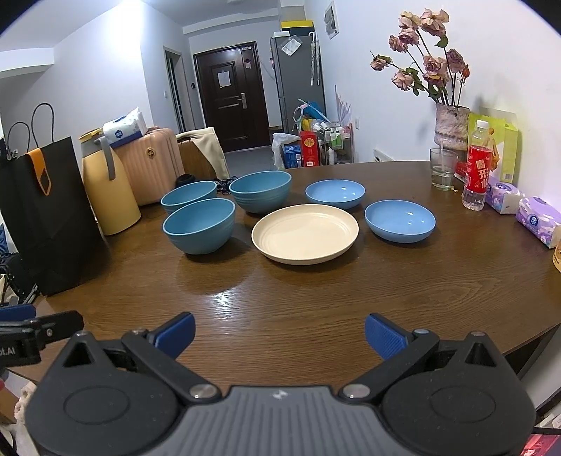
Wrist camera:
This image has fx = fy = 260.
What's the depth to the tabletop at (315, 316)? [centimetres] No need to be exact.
About 33 cm.
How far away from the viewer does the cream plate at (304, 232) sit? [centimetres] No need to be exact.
About 50 cm.
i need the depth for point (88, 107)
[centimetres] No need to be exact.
About 211 cm.
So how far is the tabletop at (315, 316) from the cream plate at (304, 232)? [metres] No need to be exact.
About 0.21 m.
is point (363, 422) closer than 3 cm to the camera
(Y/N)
N.
